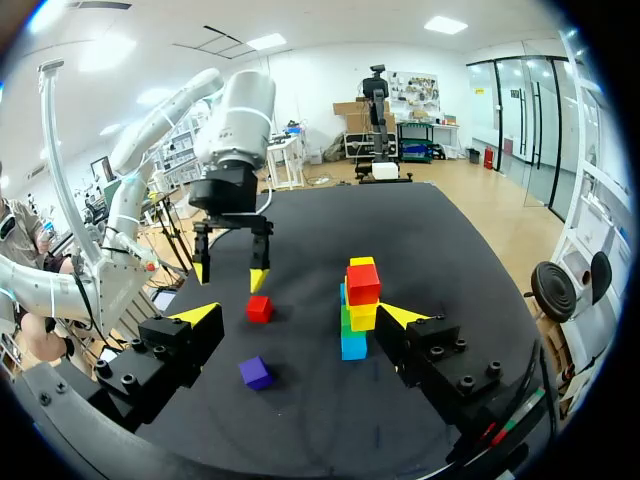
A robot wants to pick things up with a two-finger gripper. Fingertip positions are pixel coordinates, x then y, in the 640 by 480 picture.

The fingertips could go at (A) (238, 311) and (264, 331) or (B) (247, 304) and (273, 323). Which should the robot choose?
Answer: B

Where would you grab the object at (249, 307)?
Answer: [[253, 332], [266, 294]]

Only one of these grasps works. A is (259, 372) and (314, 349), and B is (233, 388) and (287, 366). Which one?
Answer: B

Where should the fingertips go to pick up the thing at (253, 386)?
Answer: [[241, 382], [277, 368]]

